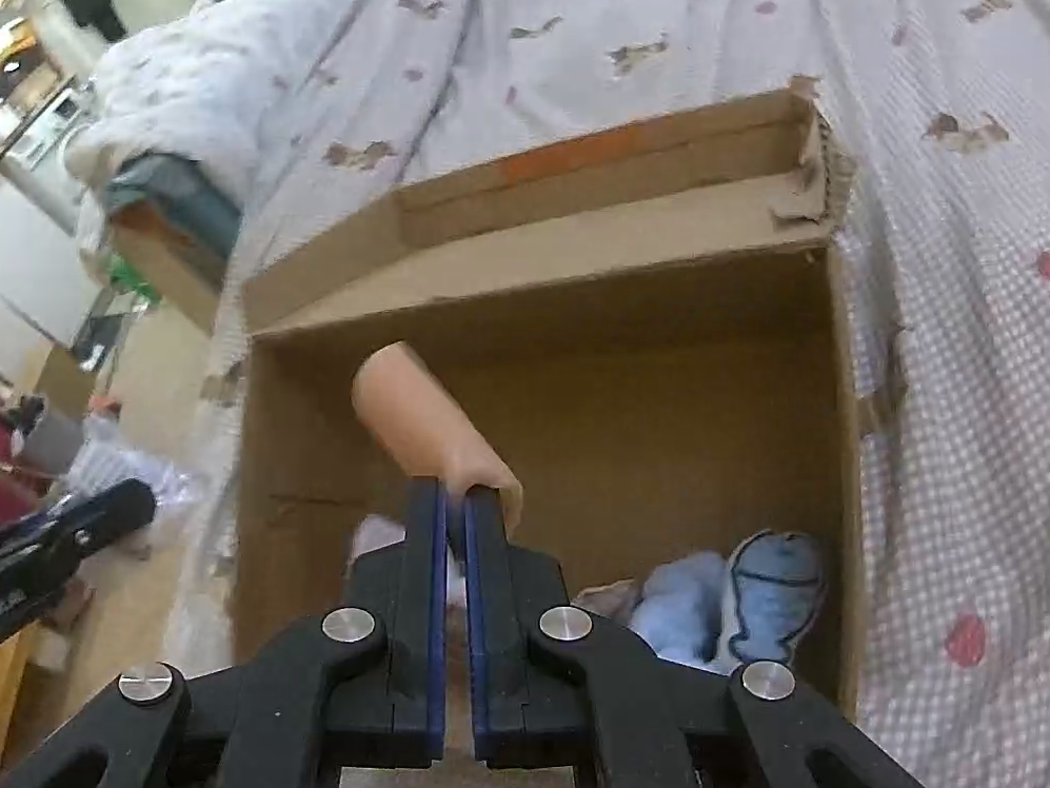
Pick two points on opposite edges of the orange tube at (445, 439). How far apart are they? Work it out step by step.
Actual span ~ 1.9 cm
Edge pixels: (406, 473), (470, 419)
Span in the image = sqrt((470 - 406)**2 + (473 - 419)**2) = 84 px
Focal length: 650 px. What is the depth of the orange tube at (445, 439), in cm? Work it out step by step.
Depth = focal length * actual span / span in the image = 650 * 1.9 / 84 = 14.7 cm
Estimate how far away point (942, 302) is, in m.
0.275
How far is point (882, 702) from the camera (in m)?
0.192
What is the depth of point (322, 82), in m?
0.782
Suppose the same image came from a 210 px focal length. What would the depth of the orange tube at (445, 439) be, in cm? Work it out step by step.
Depth = focal length * actual span / span in the image = 210 * 1.9 / 84 = 4.8 cm
